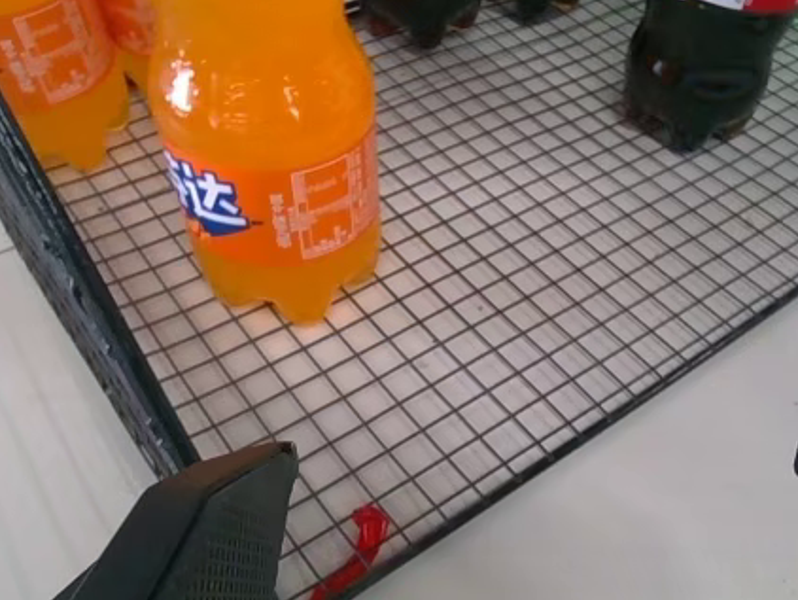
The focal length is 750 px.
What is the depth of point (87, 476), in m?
0.216
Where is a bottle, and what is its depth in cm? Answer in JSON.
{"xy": [260, 74], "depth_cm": 18.4}
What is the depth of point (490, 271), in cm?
27.4
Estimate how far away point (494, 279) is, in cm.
27.3
